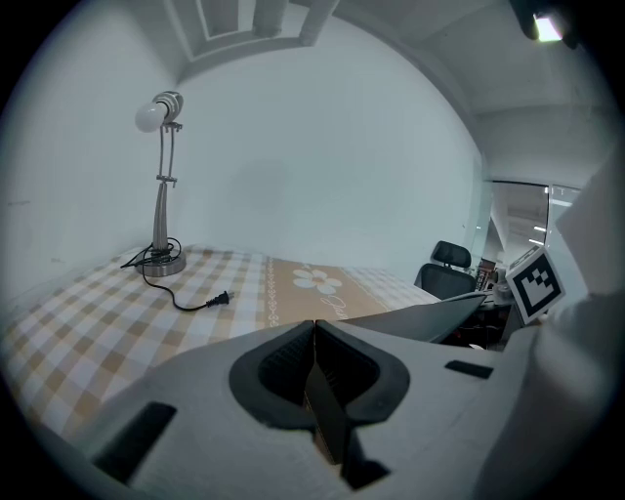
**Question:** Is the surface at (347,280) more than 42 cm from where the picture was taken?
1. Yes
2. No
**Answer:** 1

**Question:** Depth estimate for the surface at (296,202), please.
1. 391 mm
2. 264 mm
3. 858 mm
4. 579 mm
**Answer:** 4

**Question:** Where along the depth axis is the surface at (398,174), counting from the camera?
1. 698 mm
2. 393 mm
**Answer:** 1

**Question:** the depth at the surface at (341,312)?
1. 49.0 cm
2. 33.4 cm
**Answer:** 2

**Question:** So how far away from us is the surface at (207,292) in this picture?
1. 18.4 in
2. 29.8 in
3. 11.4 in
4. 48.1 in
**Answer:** 3

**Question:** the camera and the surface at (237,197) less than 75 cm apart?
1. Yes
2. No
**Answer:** 1

